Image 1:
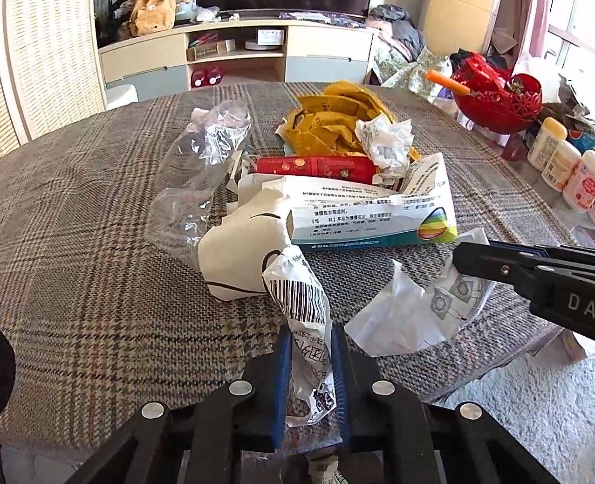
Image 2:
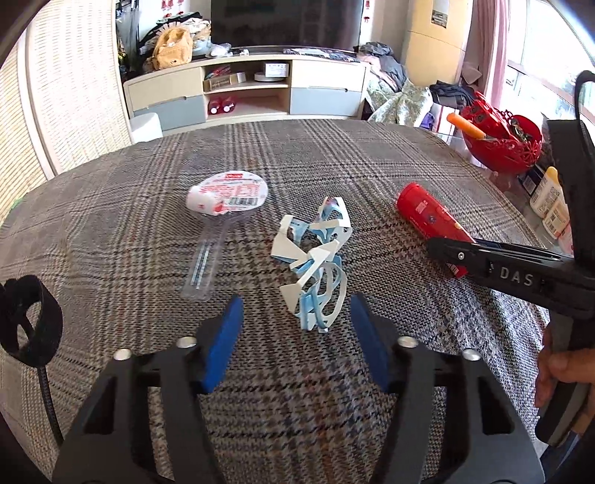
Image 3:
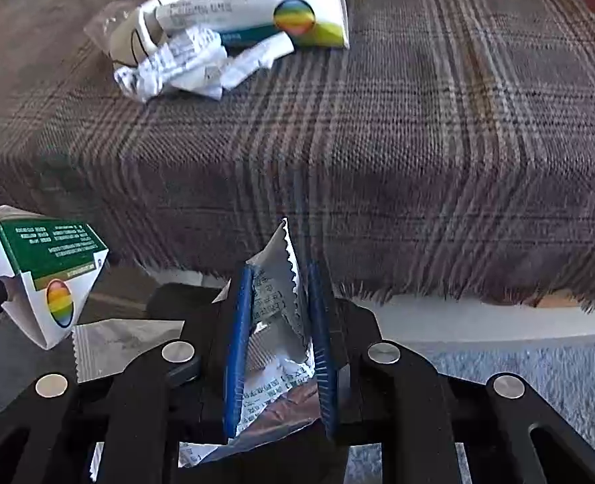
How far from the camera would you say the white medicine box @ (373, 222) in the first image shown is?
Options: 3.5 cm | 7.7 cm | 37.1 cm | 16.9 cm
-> 16.9 cm
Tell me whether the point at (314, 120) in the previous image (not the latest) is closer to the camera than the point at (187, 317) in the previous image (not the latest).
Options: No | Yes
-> No
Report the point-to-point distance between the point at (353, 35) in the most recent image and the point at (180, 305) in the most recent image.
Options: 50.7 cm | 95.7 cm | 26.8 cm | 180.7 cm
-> 26.8 cm
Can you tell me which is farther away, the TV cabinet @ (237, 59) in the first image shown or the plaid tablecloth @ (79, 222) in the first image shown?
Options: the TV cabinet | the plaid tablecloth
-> the TV cabinet
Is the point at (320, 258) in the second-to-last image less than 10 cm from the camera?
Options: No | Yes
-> No
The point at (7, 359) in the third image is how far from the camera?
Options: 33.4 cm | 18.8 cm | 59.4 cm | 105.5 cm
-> 59.4 cm
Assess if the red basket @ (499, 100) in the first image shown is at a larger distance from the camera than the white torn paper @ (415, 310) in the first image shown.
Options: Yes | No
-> Yes
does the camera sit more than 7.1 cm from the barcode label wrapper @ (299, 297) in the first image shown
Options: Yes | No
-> Yes
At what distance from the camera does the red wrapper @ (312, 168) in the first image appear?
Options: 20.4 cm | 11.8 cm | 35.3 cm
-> 20.4 cm
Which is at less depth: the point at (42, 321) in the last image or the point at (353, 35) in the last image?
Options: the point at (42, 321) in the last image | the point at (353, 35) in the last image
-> the point at (42, 321) in the last image
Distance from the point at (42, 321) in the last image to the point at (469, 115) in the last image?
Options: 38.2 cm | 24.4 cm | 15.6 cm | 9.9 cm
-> 24.4 cm
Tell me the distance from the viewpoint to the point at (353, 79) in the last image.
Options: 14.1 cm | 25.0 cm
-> 25.0 cm
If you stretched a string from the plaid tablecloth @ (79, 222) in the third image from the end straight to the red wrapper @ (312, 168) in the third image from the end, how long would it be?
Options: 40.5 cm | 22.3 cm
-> 22.3 cm
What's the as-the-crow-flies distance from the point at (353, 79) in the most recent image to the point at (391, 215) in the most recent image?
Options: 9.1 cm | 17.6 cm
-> 9.1 cm
